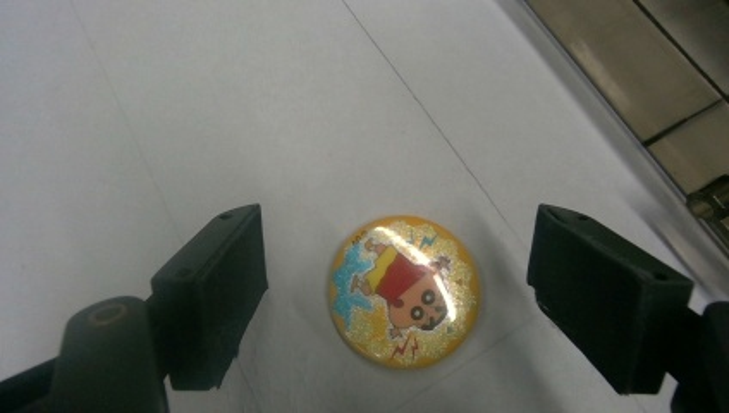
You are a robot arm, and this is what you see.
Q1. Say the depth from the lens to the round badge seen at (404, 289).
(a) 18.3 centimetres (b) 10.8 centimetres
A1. b

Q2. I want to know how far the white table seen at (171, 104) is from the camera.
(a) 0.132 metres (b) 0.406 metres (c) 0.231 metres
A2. a

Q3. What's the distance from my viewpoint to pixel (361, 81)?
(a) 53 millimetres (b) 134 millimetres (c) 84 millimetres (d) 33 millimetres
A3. b

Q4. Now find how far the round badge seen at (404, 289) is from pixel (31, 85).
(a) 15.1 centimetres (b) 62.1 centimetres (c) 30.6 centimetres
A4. a

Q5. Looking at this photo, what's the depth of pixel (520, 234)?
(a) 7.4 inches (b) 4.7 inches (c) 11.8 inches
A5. b

